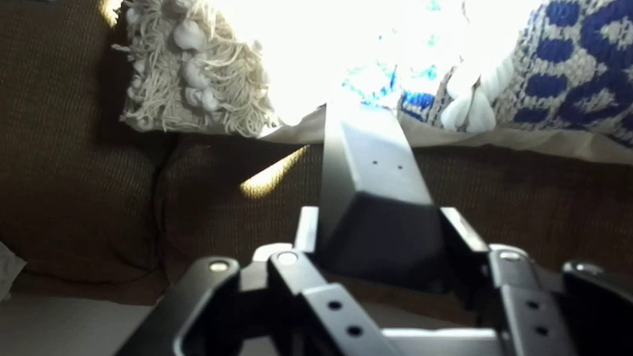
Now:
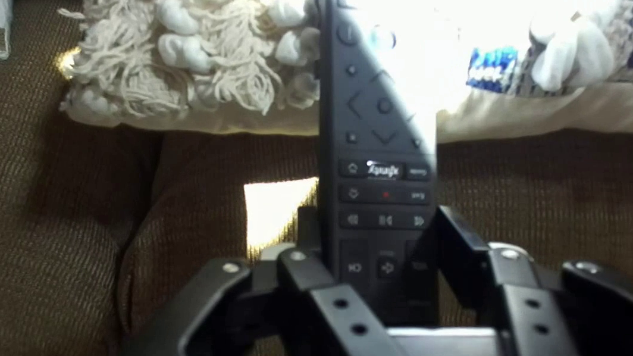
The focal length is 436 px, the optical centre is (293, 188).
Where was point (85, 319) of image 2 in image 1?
[132, 223]
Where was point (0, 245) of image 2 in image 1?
[69, 166]
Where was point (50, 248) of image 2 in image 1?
[105, 171]
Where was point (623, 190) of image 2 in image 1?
[546, 176]
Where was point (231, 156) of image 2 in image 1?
hidden
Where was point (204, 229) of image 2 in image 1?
[216, 171]
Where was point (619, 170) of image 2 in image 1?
[546, 160]
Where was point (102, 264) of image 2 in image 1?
[142, 184]
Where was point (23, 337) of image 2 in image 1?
[90, 231]
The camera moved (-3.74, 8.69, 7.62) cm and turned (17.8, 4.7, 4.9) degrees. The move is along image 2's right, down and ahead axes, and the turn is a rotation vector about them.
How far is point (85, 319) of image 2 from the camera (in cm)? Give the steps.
Match in image 1: (132, 223)
Lens distortion: small
Without the rotation = (132, 223) rotated by (-17.8, -4.7, -4.9) degrees = (84, 389)
Shift in y = 389 - 319 = 70 px
Pixels from centre = 389 - 188 = 201 px
Depth = (focal length * move down - pixels from centre * move ahead) / shift = (436 * 8.69 - 201 * 7.62) / 70 = (3788.84 - 1531.62) / 70 = 2257.22 / 70 = 32.2 cm
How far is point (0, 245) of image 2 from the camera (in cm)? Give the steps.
Match in image 1: (69, 166)
Lens distortion: small
Without the rotation = (69, 166) rotated by (-17.8, -4.7, -4.9) degrees = (16, 329)
Shift in y = 329 - 245 = 84 px
Pixels from centre = 329 - 188 = 141 px
Depth = (focal length * move down - pixels from centre * move ahead) / shift = (436 * 8.69 - 141 * 7.62) / 84 = (3788.84 - 1074.42) / 84 = 2714.42 / 84 = 32.3 cm
